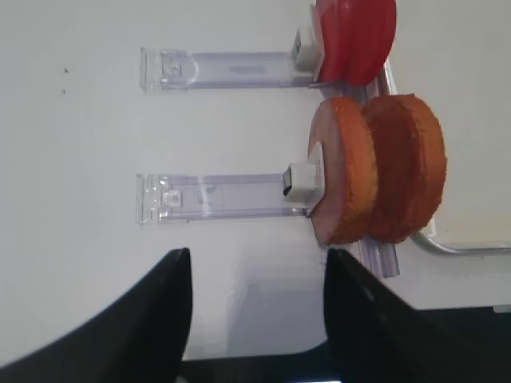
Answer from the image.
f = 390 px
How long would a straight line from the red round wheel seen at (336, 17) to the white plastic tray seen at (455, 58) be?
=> 5.8 inches
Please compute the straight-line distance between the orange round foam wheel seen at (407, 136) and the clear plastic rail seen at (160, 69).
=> 8.2 inches
